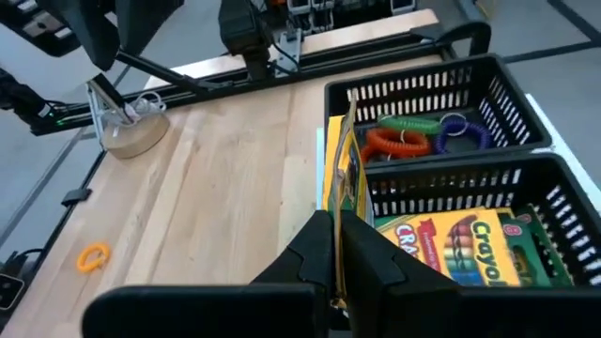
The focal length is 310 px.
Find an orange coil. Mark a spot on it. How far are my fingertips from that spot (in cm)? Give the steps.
Where the fingertips would meet: pixel (330, 222), depth ~ 10.9 cm
Orange coil: pixel (382, 137), depth ~ 29.9 cm
Ahead = object depth - fingertip depth = 29.9 - 10.9 = 19.0 cm
Right of the fingertips ~ 7.0 cm
Down from the fingertips ~ -5.1 cm
Total distance = sqrt(ahead**2 + right**2 + down**2) = sqrt(19.0**2 + 7.0**2 + (-5.1)**2) = 20.9 cm
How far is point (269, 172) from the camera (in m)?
0.518
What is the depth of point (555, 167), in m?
0.195
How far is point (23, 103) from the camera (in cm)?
74.8
